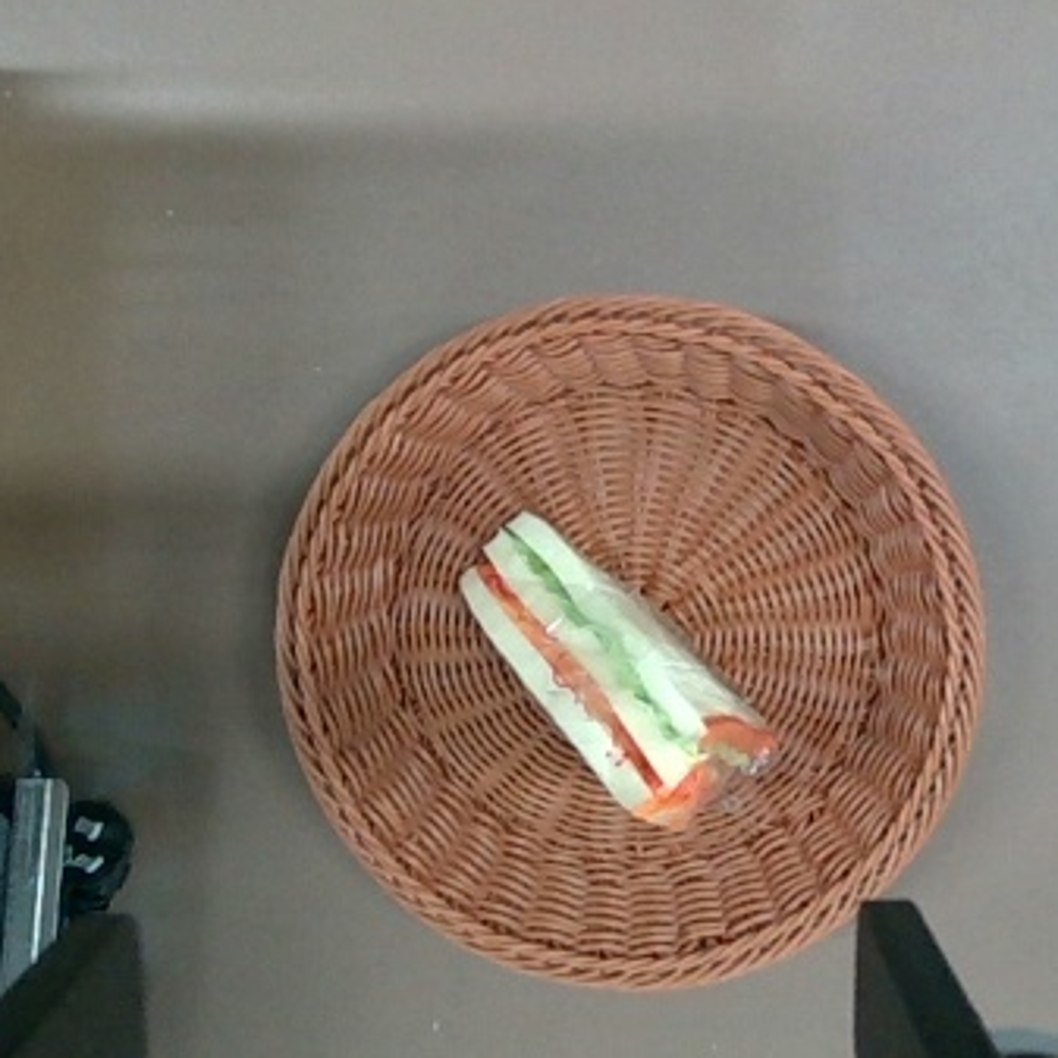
**Question:** In this image, is the round brown wicker basket narrower than 0.19 metres?
**Answer:** no

